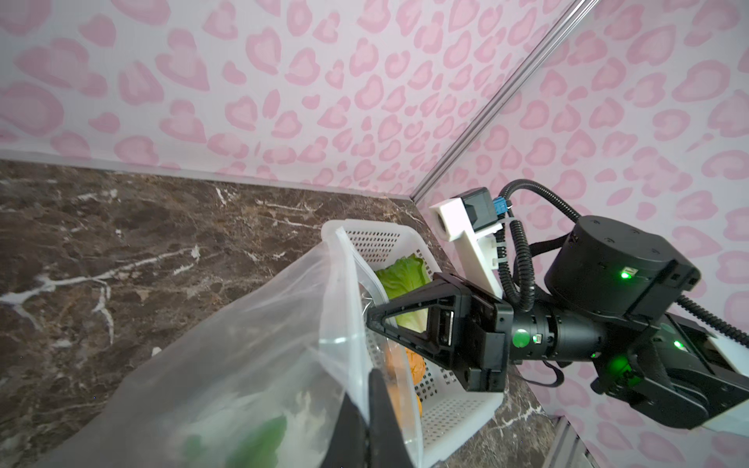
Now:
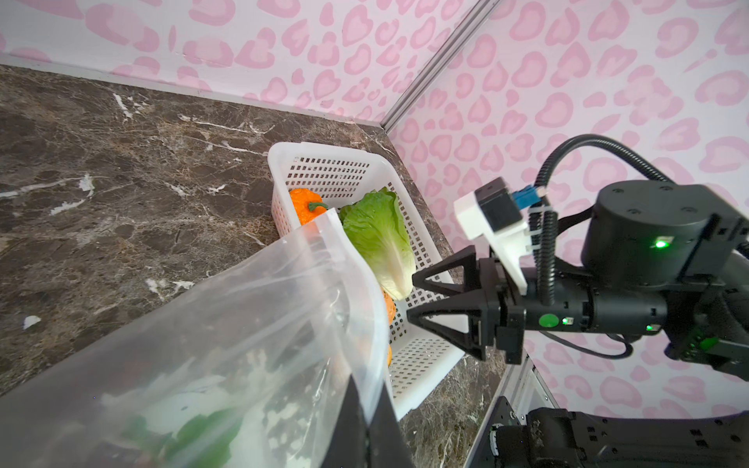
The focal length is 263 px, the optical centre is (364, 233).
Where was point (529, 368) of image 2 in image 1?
[581, 452]
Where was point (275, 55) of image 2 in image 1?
[327, 153]
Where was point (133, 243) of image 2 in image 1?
[221, 297]
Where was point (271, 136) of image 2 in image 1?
[320, 212]
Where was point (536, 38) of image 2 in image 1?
[543, 127]
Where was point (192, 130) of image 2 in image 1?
[264, 211]
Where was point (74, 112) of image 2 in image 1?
[192, 203]
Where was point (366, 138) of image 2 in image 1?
[397, 210]
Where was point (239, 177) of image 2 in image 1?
[295, 246]
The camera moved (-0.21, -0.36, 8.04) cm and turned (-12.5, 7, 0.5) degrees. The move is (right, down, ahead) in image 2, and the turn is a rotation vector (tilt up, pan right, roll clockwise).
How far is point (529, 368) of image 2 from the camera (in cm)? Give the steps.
Match in image 1: (581, 452)
Lens distortion: small, but non-square pixels can throw off triangulation
Depth ~ 70.3 cm
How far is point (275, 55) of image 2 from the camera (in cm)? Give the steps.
Match in image 1: (327, 153)
Lens distortion: small, but non-square pixels can throw off triangulation
Depth ~ 49.6 cm
